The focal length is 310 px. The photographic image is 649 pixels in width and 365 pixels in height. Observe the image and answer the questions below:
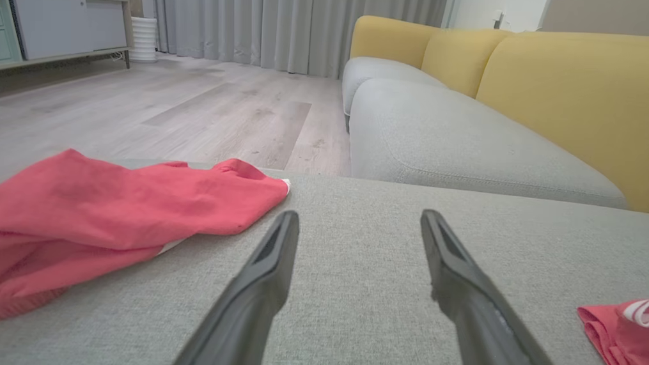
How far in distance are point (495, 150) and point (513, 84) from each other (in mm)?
748

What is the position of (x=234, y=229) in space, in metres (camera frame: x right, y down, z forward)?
(-0.073, 0.038, 0.262)

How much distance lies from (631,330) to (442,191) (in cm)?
25.6

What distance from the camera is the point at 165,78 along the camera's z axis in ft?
7.921

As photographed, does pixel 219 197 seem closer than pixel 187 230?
No

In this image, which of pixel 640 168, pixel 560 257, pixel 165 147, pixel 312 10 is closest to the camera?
pixel 560 257

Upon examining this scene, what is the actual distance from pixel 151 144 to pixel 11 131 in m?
0.533

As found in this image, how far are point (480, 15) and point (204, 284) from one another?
9.072 ft

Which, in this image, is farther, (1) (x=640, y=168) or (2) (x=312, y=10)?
(2) (x=312, y=10)

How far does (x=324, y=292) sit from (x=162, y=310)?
0.101 metres

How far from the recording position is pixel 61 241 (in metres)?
0.202

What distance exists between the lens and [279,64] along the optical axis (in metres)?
3.496

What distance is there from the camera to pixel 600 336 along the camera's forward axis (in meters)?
0.183

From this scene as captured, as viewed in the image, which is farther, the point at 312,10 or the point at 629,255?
the point at 312,10

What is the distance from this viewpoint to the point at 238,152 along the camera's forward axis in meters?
1.367

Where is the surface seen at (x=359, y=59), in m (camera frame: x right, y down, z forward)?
(0.257, -0.902, 2.316)

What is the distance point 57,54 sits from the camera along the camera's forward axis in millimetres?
1883

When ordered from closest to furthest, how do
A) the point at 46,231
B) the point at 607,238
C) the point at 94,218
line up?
the point at 46,231, the point at 94,218, the point at 607,238

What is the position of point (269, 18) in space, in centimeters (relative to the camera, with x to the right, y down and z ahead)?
(-55.3, -167.8, 330.9)

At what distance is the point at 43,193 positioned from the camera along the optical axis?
192 millimetres

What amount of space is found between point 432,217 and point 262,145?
1416 millimetres

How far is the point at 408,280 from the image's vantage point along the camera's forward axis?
23.0cm

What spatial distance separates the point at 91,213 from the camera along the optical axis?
206mm
